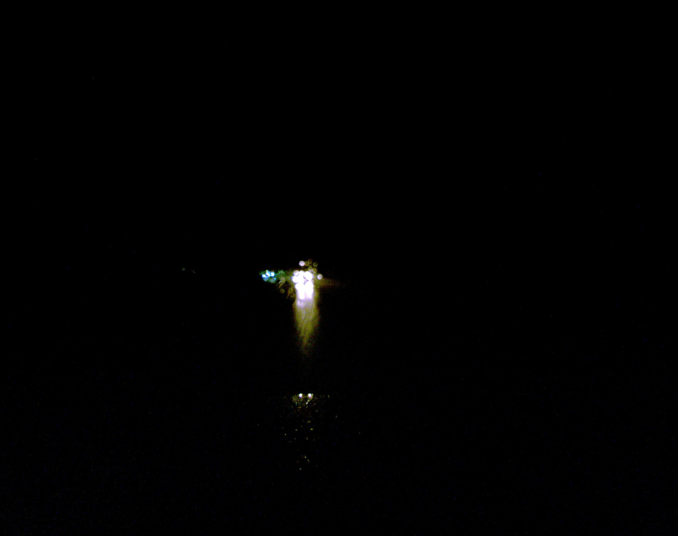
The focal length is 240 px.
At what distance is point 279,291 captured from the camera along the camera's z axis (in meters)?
16.6

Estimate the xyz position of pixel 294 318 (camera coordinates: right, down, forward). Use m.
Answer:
(-1.60, 1.68, 8.38)

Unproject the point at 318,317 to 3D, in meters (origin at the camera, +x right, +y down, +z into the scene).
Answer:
(-0.75, 1.64, 8.29)

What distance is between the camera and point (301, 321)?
7.75m

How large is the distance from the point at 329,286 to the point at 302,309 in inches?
462

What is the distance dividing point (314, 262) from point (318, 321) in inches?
1744

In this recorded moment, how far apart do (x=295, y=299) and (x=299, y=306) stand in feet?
8.18

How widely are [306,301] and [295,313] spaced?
3.62m

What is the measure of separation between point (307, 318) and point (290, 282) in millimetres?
24775

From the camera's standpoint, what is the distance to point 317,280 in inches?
1284

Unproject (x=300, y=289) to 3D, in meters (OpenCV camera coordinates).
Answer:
(-3.43, 1.64, 20.34)

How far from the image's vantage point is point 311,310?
9991 millimetres

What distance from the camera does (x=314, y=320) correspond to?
783cm

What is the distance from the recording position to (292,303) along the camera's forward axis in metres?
12.1

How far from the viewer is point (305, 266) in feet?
188

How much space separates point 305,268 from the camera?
56086 millimetres

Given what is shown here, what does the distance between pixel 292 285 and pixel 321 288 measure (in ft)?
22.3

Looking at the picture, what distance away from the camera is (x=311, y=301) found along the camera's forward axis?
40.9ft
